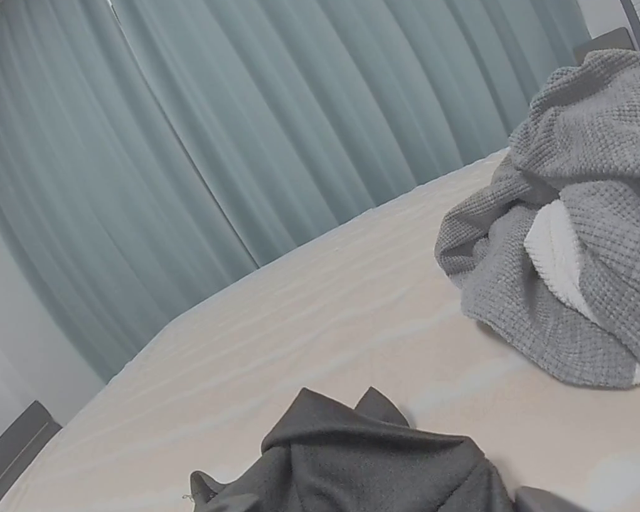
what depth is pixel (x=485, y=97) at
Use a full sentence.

Pixel (x=485, y=97) appears at a camera distance of 1123 millimetres.

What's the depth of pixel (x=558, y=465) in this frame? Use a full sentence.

Pixel (x=558, y=465) lies at roughly 72 millimetres from the camera.

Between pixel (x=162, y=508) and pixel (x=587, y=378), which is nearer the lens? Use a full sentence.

In the comparison between pixel (x=587, y=378) and pixel (x=162, y=508), the closer to the camera is pixel (x=587, y=378).

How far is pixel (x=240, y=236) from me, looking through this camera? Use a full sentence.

Pixel (x=240, y=236) has a depth from the camera of 1508 millimetres.

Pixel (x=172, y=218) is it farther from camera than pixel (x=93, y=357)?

Nope.

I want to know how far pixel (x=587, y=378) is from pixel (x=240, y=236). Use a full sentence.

The vector from pixel (x=587, y=378) to pixel (x=240, y=236) has a length of 1498 millimetres.

